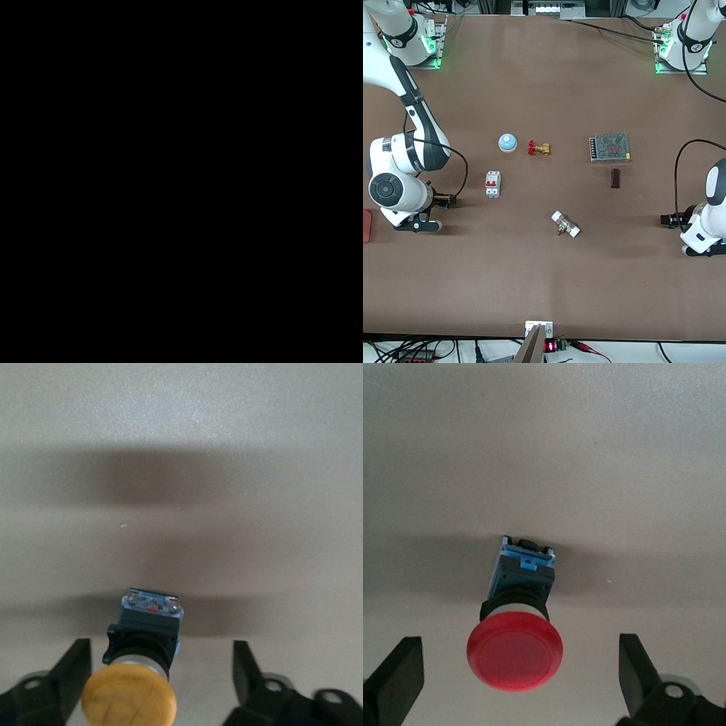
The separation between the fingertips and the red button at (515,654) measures 24 mm.
